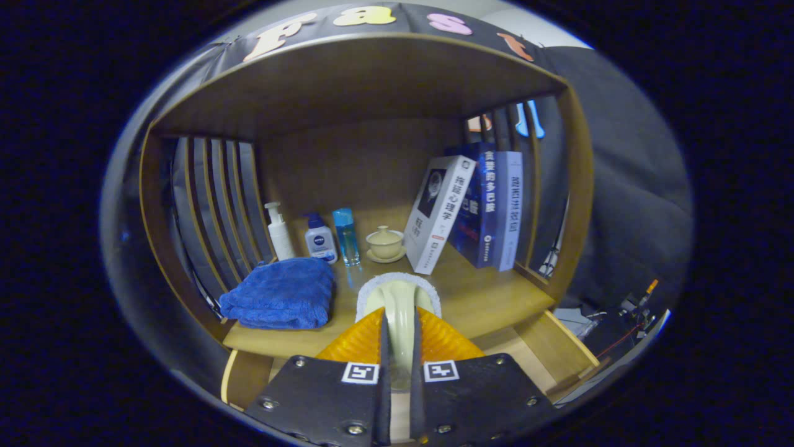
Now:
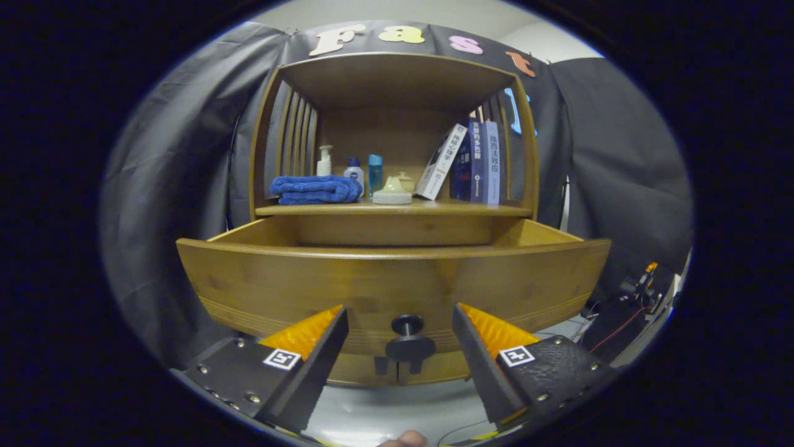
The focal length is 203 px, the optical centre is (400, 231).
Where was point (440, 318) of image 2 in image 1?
out of view
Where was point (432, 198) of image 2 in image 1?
[427, 274]
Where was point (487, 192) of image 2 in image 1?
[500, 256]
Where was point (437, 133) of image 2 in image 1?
[423, 155]
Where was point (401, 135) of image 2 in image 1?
[374, 164]
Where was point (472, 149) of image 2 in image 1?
[483, 197]
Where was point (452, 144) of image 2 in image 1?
[454, 194]
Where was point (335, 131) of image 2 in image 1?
[282, 170]
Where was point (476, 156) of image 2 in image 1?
[488, 208]
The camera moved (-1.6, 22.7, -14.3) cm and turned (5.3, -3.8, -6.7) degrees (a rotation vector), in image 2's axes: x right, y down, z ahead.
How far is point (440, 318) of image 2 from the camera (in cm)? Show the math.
Match in image 1: out of view, so can't triangulate
Estimated depth ~ 15.9 cm
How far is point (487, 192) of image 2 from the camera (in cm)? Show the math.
Match in image 1: (500, 256)
Lens distortion: too large to triangulate
Estimated depth ~ 47.2 cm
